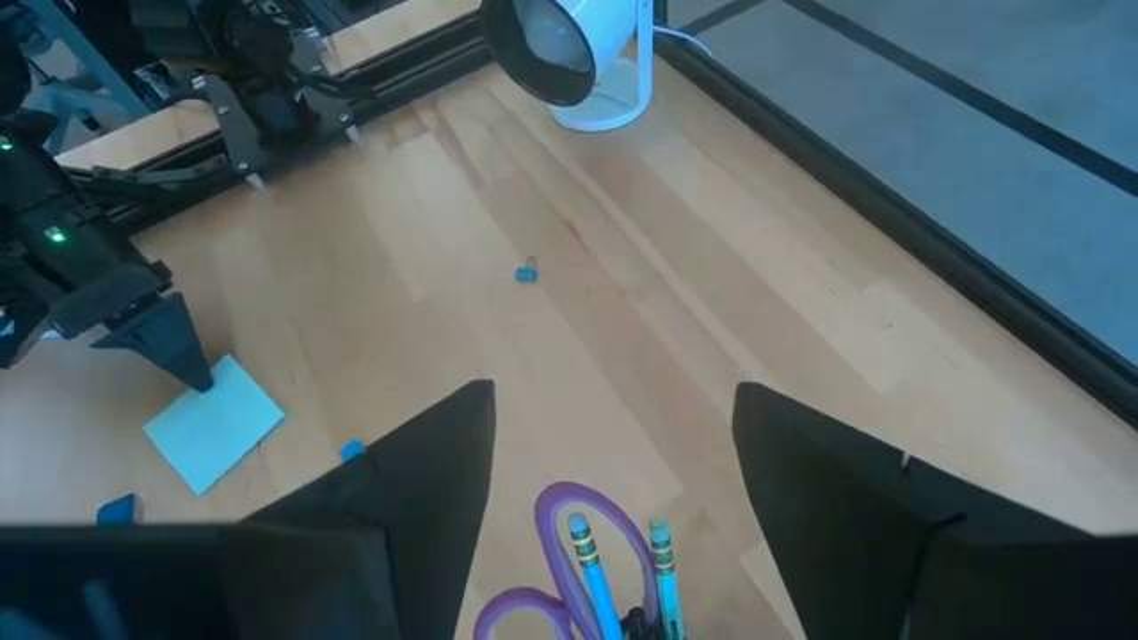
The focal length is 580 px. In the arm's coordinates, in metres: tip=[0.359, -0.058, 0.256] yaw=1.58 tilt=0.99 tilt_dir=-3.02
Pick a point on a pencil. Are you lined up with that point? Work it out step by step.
Pencil: pixel (578, 525)
Spot straight below the gripper: (657, 570)
Gap right in the picture ~ -0.027 m
Gap up in the picture ~ 0.011 m
Picture right, in the arm's axes = (cos(yaw), sin(yaw)) = (cos(1.58), sin(1.58)) = (-0.009, 1.000)
Picture up, in the arm's axes = (-sin(yaw), cos(yaw)) = (-1.000, -0.009)
Move = gap right * picture right + gap up * picture up = -0.027 * (-0.009, 1.000) + 0.011 * (-1.000, -0.009) = (-0.011, -0.027) m
Goal = tip + move = (0.359, -0.058) + (-0.011, -0.027) = (0.348, -0.085) m
Distance to move = sqrt((-0.011)**2 + (-0.027)**2) = 0.029 m
Lined up (within 0.02 m)? 0.029 >= 0.02, so no
